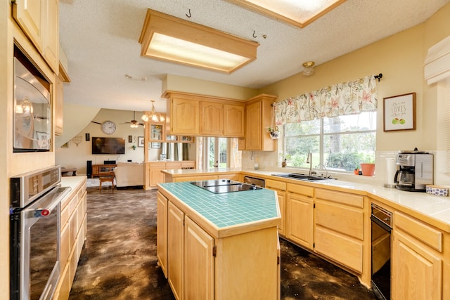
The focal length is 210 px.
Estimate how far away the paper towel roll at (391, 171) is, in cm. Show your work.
Edges: (390, 157), (391, 185)
True span ≈ 27.9 cm
Apparent span = √((391 − 390)² + (185 − 157)²) = 28 px
Distance = focal length × true span / apparent span = 210 × 27.9 / 28 = 209.2 cm
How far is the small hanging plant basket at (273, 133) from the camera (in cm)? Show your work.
Edges: (275, 125), (275, 139)
True span ≈ 24.3 cm
Apparent span = 139 − 125 = 14 px
Distance = focal length × true span / apparent span = 210 × 24.3 / 14 = 364.5 cm
